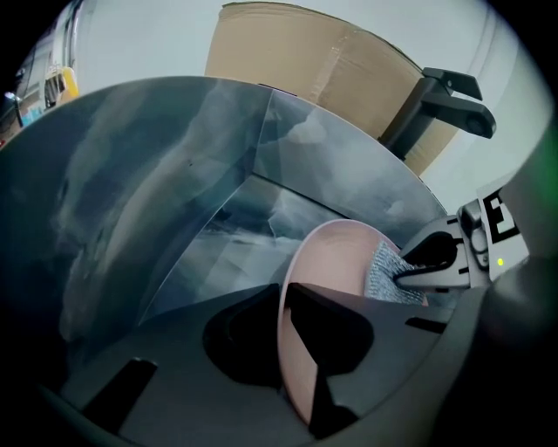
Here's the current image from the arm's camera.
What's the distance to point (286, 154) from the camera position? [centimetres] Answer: 17.2
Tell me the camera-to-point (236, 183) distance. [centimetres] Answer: 16.5
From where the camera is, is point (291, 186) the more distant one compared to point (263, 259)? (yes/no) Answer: Yes
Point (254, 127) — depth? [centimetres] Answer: 13.1
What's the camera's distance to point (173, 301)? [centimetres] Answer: 7.6
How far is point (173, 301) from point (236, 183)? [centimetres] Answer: 14.5
